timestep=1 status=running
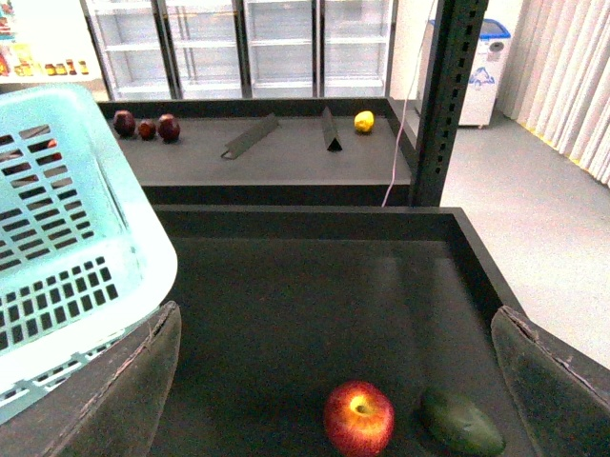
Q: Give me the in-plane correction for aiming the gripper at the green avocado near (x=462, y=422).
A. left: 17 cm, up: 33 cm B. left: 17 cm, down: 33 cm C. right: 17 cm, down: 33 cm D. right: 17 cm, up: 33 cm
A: C.
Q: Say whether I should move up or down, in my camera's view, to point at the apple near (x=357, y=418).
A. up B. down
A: B.
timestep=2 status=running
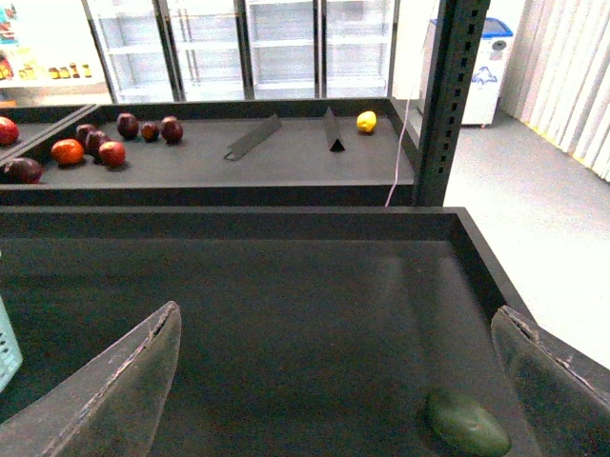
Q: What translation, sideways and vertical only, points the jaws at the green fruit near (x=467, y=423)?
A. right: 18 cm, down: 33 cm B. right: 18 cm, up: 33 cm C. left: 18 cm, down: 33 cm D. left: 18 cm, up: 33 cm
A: A.
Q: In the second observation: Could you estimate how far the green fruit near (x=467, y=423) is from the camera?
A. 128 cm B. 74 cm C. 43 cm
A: C.
